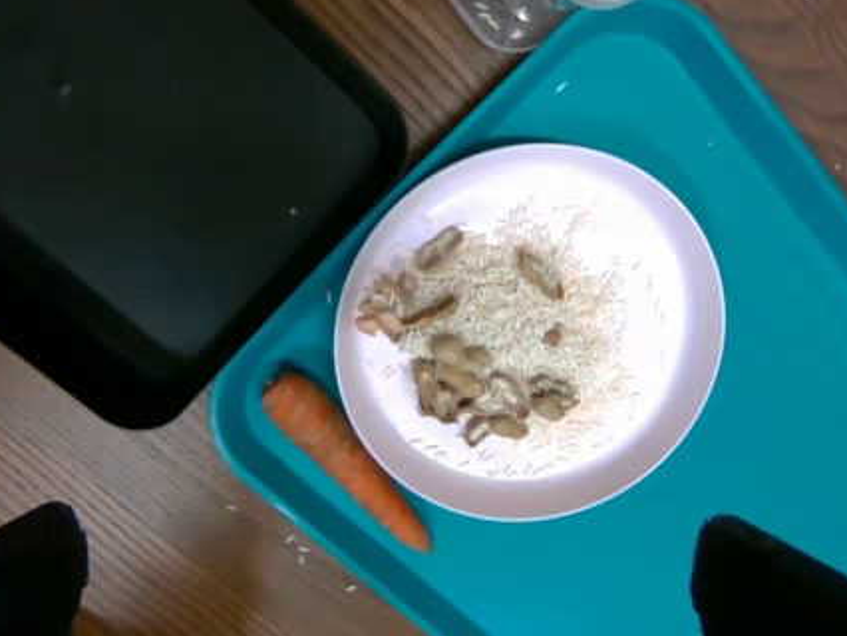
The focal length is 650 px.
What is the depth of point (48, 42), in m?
0.28
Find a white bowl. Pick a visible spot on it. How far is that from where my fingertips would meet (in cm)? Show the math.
Where the fingertips would meet: at (385, 540), depth ≈ 9.5 cm
White bowl: at (559, 181), depth ≈ 30.0 cm
Forward = object depth − fingertip depth = 30.0 − 9.5 = 20.5 cm
Right of the fingertips ≈ 7.9 cm
Down from the fingertips ≈ -9.4 cm
Total distance = √(forward² + right² + down²) = √(20.5² + 7.9² + (-9.4)²) = 23.9 cm
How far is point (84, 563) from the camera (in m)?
0.10
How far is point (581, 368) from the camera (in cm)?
31.8
